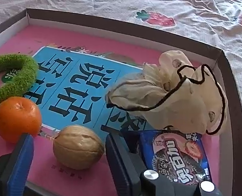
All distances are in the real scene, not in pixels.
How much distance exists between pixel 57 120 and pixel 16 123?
0.135 ft

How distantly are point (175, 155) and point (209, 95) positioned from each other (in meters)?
0.05

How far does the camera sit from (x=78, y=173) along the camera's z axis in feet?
0.44

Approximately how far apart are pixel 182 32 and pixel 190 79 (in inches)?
8.91

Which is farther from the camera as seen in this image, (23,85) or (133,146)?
(23,85)

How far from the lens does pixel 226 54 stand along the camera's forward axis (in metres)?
0.30

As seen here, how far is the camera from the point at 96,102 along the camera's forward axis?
0.18 meters

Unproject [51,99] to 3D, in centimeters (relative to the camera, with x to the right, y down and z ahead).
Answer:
(-6.5, 0.2, 17.7)

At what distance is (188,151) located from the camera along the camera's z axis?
129 millimetres

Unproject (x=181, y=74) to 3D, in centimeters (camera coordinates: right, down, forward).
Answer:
(4.7, -1.7, 14.5)

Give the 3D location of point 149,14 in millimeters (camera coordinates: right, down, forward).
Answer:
(62, -157, 351)

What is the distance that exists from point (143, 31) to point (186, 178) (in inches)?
7.76

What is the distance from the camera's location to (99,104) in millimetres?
182

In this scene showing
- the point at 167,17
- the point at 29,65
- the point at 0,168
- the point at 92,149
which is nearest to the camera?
the point at 0,168

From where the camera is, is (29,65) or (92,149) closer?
(92,149)

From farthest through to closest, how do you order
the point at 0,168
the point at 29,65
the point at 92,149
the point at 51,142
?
1. the point at 29,65
2. the point at 51,142
3. the point at 92,149
4. the point at 0,168

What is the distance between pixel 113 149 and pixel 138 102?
0.04 metres

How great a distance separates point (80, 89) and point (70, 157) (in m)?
0.09

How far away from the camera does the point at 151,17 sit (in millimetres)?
344

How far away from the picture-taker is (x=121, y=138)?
113mm

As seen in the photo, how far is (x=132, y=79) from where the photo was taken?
0.511ft

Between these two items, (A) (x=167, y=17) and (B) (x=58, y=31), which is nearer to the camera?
(B) (x=58, y=31)

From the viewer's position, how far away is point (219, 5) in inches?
18.32
